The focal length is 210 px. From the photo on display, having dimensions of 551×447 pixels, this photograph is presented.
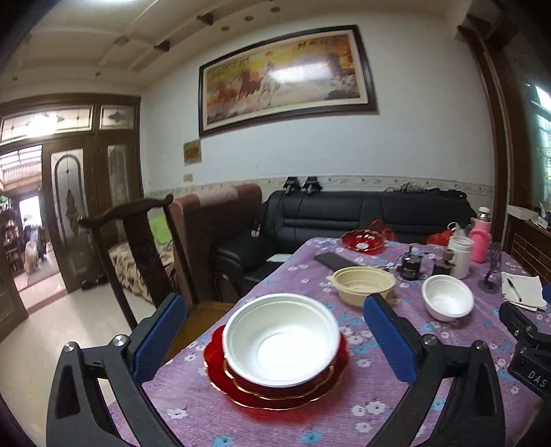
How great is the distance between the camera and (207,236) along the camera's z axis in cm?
145.4

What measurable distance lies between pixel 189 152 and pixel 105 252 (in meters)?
2.223

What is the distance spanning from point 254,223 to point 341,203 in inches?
30.27

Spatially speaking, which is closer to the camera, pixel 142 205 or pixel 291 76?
pixel 142 205

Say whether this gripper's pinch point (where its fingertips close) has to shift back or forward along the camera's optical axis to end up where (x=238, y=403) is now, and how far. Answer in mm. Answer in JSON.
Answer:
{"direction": "forward", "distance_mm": 48}

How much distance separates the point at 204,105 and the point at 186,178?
96.8 cm

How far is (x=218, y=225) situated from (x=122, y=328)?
1.268 metres

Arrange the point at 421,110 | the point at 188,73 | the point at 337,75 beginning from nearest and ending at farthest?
the point at 421,110 → the point at 337,75 → the point at 188,73

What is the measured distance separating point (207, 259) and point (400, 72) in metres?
2.317

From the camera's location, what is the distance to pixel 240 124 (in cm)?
199.4

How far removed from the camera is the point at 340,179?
176.7 cm

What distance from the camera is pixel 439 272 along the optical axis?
0.424 m

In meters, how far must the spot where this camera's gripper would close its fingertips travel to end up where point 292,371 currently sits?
0.187

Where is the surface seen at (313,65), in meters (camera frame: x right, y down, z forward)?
(0.364, -1.595, 1.525)

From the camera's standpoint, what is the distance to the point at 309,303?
299mm

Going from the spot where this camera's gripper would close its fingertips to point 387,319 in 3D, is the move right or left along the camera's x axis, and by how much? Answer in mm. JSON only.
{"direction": "right", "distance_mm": 52}

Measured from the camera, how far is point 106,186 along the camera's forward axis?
2251mm

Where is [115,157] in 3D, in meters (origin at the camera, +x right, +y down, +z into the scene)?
(-2.332, -1.095, 2.297)

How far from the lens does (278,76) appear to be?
5.539 feet

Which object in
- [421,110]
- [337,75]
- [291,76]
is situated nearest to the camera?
[421,110]

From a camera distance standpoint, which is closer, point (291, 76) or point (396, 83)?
point (396, 83)

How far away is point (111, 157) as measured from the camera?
2247mm

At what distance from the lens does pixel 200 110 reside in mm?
2136

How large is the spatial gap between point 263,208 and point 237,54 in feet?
6.098

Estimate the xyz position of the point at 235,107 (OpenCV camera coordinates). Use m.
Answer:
(-0.420, -1.342, 1.958)

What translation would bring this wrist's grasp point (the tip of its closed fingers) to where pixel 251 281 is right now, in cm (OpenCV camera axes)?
(-15.3, 28.4, 121.1)

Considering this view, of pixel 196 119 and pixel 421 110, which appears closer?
pixel 421 110
